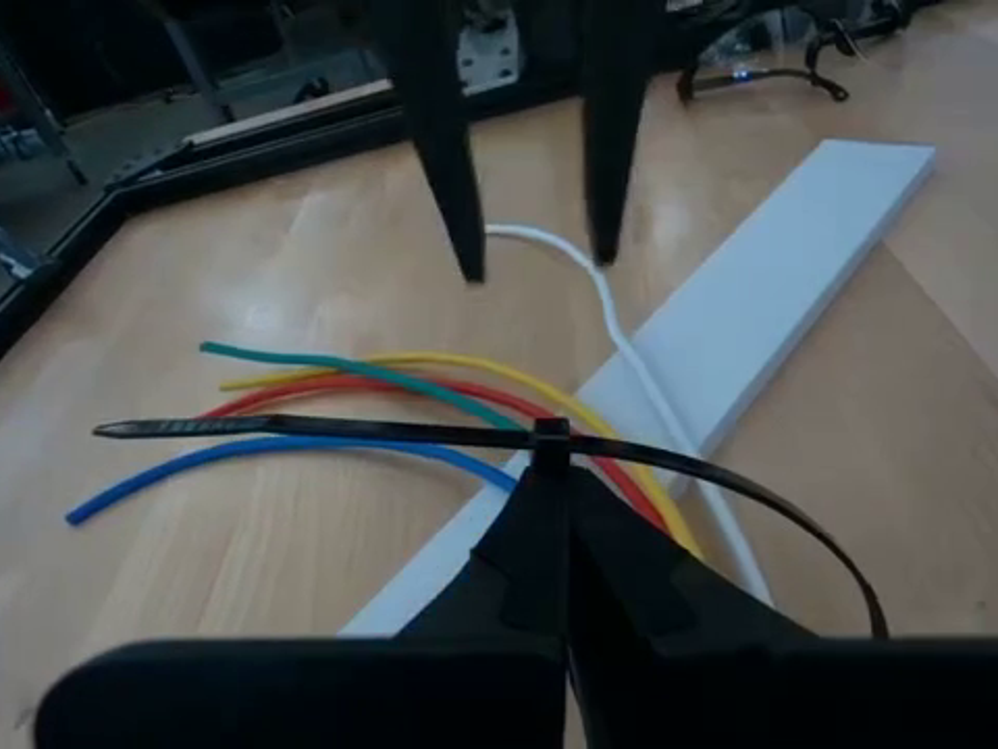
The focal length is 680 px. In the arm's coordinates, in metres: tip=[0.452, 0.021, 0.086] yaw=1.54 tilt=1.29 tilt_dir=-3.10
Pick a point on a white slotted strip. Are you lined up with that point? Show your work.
White slotted strip: pixel (776, 248)
Spot straight below the gripper: (570, 498)
Offset right in the image ≈ 0.087 m
Offset up in the image ≈ 0.178 m
Image right, in the arm's axes = (cos(yaw), sin(yaw)) = (cos(1.54), sin(1.54)) = (0.031, 1.000)
Image up, in the arm's axes = (-sin(yaw), cos(yaw)) = (-1.000, 0.031)
Move = offset right × image right + offset up × image up = 0.087 × (0.031, 1.000) + 0.178 × (-1.000, 0.031) = (-0.175, 0.093) m
New position = tip + move = (0.452, 0.021) + (-0.175, 0.093) = (0.277, 0.114) m
Length of the move = √((-0.175)² + 0.093²) = 0.198 m
Lined up (within 0.02 m)? 0.198 ≥ 0.02, so no
